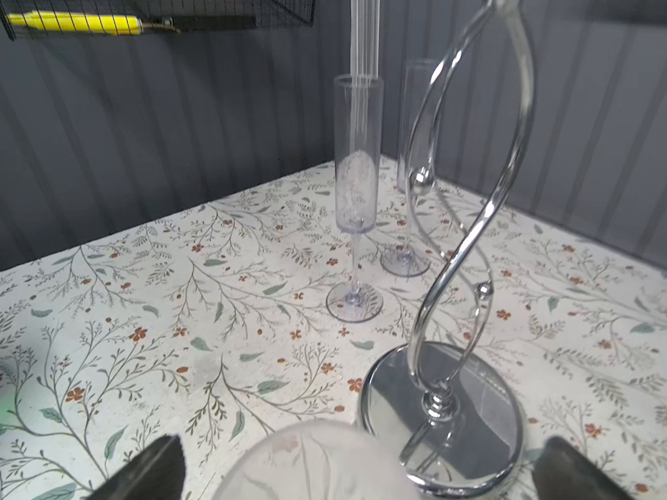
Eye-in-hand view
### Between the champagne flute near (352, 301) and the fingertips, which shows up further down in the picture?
The fingertips.

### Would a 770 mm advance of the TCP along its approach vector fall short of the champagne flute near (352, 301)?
No.

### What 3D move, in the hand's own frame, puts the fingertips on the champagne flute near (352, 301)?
6 mm left, 172 mm down, 318 mm forward.

